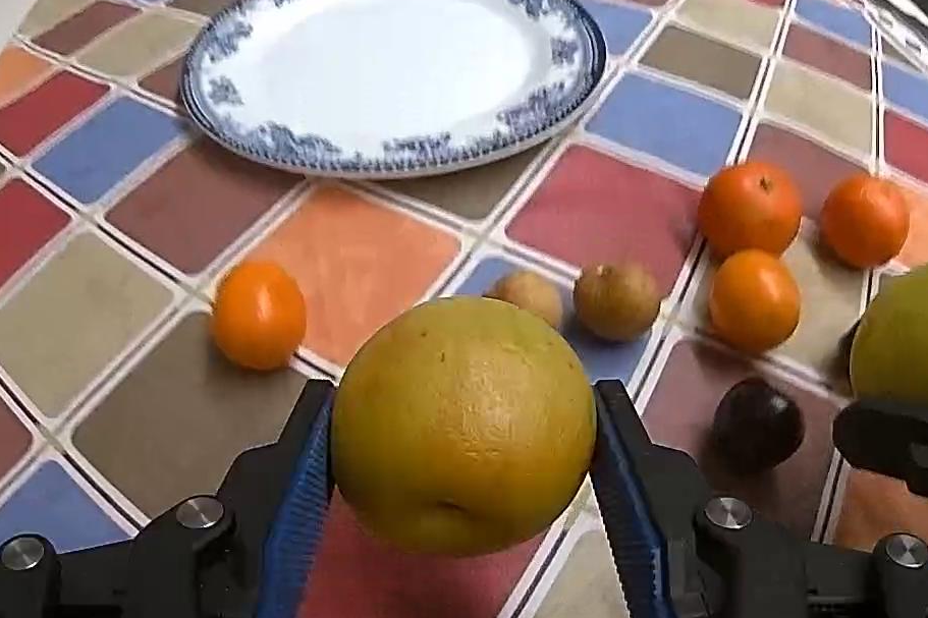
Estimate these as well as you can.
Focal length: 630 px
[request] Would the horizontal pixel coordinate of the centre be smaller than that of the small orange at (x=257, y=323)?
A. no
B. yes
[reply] A.
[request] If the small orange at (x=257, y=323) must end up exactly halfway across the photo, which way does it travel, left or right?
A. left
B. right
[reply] B.
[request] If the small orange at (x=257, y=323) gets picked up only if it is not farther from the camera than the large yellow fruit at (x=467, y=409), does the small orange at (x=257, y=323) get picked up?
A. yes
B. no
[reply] B.
